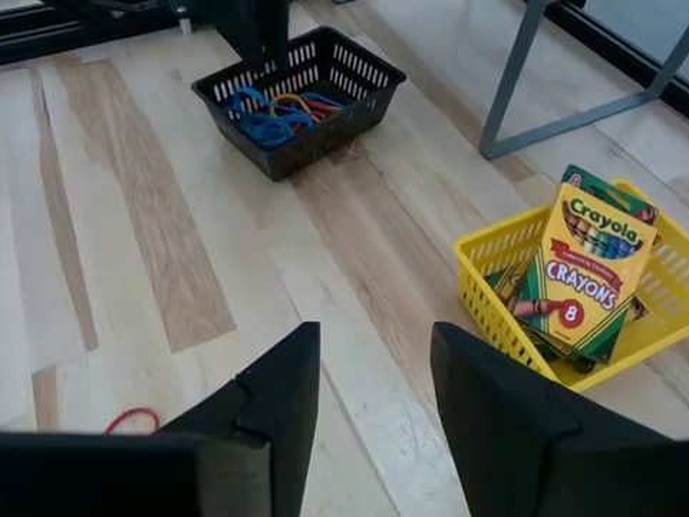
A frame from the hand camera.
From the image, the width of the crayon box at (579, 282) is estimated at 70 mm.
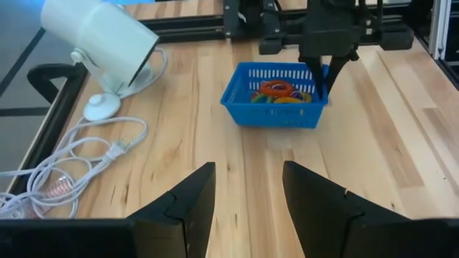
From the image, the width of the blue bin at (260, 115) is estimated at 108 mm.
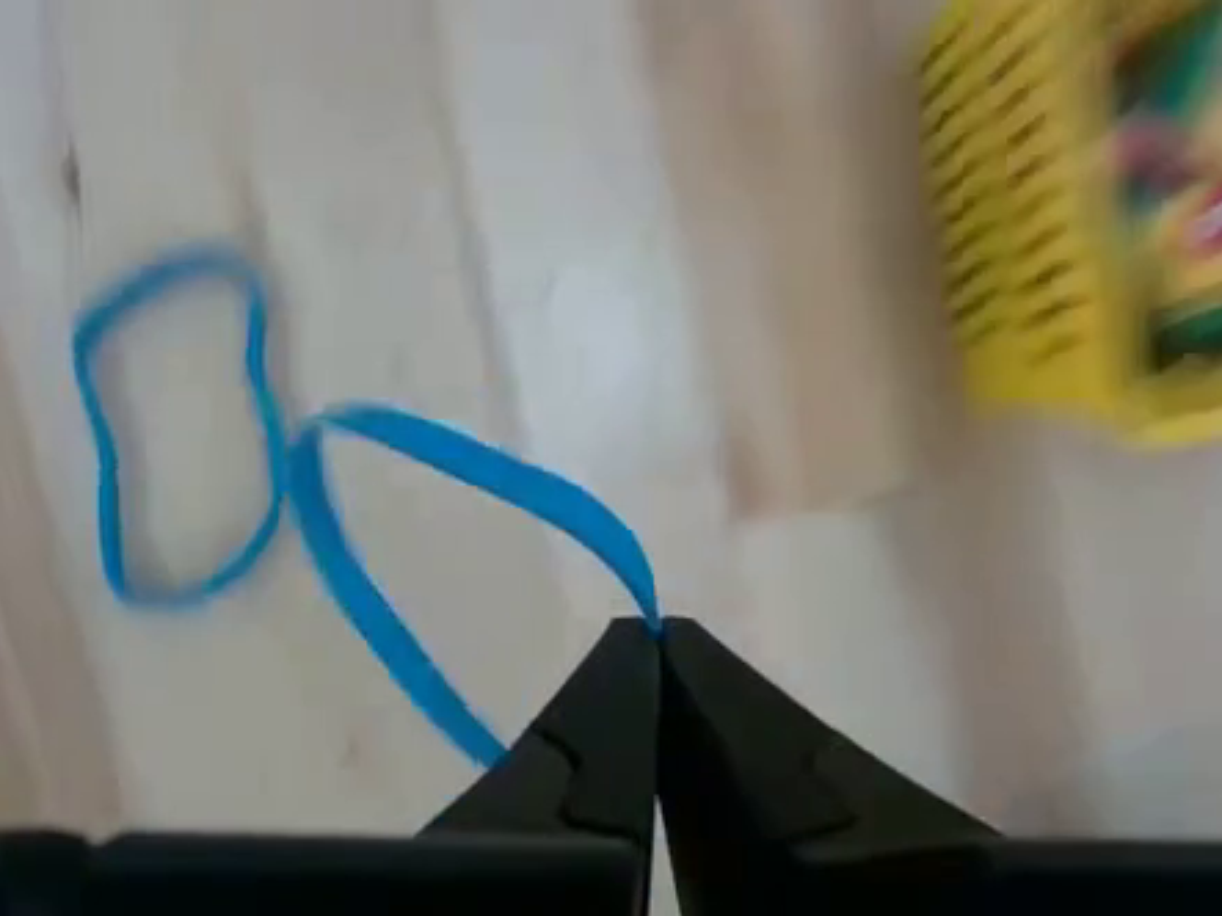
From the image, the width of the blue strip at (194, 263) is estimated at 35 mm.
